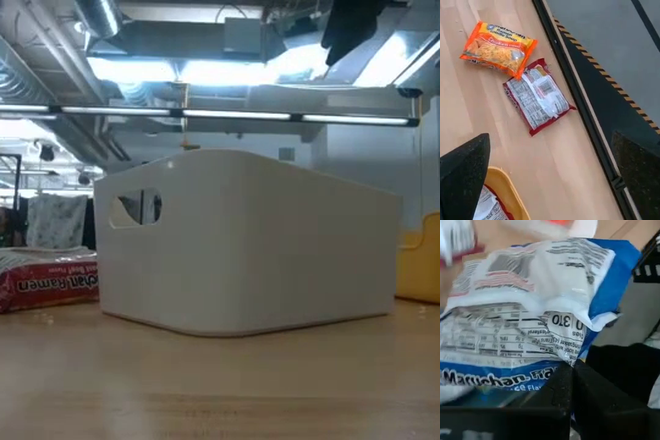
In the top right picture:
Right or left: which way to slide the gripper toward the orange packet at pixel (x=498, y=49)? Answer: Left.
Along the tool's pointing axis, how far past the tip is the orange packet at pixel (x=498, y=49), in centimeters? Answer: 35.5 centimeters.
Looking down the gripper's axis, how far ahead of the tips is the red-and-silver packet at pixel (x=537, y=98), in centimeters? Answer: 31.0 centimeters.
